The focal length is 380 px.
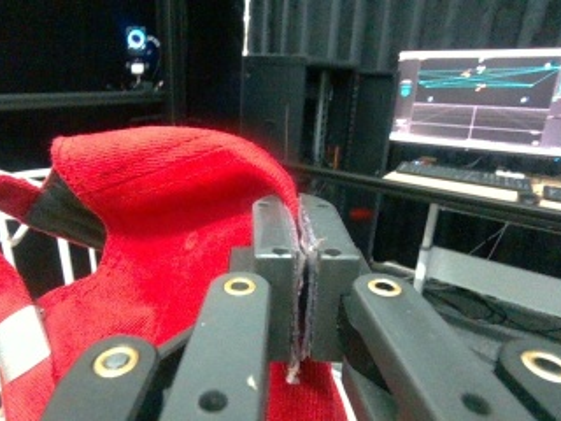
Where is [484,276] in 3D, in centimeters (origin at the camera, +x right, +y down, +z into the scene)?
(84.6, 27.4, 164.8)

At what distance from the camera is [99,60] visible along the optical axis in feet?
4.12

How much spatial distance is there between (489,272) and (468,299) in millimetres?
477

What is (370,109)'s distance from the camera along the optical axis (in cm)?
198.1

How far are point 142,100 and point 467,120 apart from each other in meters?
1.22

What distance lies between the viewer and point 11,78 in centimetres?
104.3

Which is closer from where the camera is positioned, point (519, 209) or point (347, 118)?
point (519, 209)

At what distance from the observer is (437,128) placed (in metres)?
1.54

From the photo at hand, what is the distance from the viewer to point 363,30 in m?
1.99

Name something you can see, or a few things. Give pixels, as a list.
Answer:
- cap (163, 230)

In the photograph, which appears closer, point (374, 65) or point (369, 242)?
point (369, 242)

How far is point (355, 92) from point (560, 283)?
1.22m

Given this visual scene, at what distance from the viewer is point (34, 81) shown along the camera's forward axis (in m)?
1.10

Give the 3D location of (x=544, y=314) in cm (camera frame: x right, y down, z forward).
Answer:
(128.3, 51.0, 195.2)

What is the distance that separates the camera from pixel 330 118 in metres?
2.12

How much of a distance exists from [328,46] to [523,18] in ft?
2.85

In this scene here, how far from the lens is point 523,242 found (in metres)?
1.87

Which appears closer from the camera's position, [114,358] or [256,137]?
[114,358]
